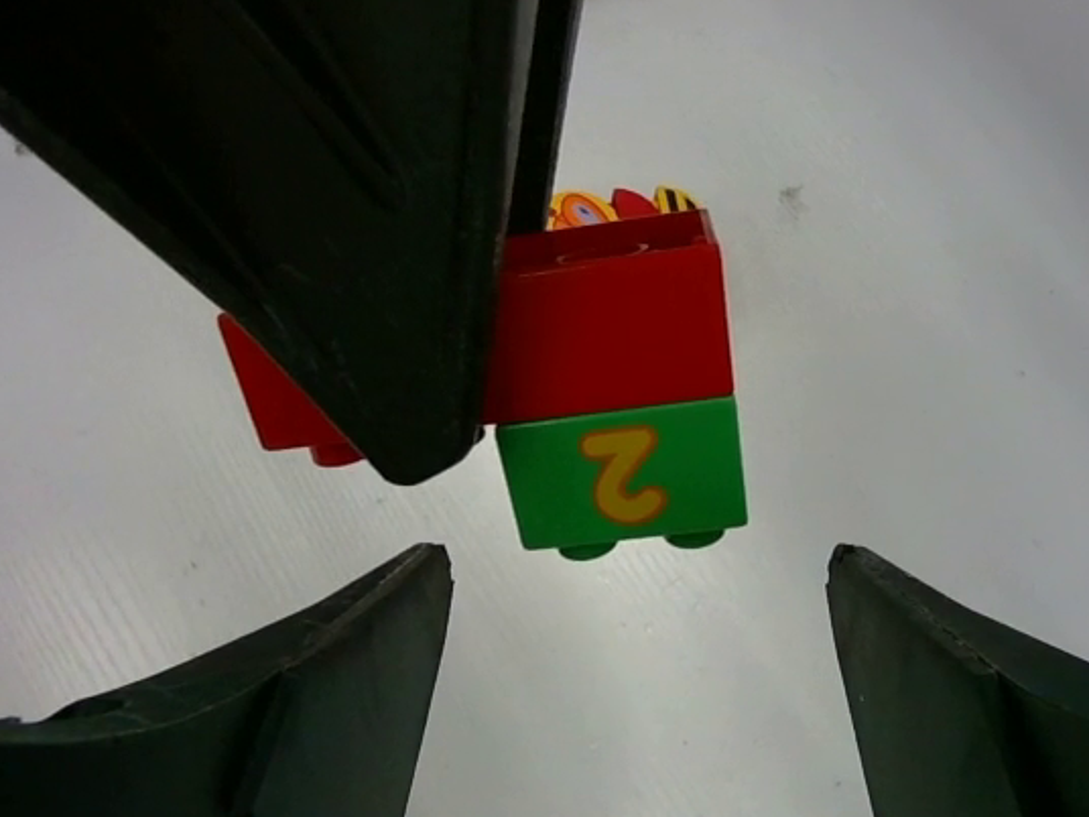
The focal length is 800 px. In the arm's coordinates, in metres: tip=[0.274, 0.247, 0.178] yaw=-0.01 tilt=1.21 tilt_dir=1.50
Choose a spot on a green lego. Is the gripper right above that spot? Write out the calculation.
Green lego: at (594, 482)
Spot straight below the gripper: (635, 562)
Offset right in the picture ~ -0.012 m
Offset up in the picture ~ 0.001 m
Picture right, in the arm's axes = (cos(yaw), sin(yaw)) = (cos(-0.01), sin(-0.01)) = (1.000, -0.010)
Picture up, in the arm's axes = (-sin(yaw), cos(yaw)) = (0.010, 1.000)
Move = offset right * picture right + offset up * picture up = -0.012 * (1.000, -0.010) + 0.001 * (0.010, 1.000) = (-0.012, 0.001) m
Goal = tip + move = (0.274, 0.247) + (-0.012, 0.001) = (0.262, 0.248) m
Distance to move = sqrt((-0.012)**2 + 0.001**2) = 0.012 m
Lined up (within 0.02 m)? 0.012 < 0.02, so yes
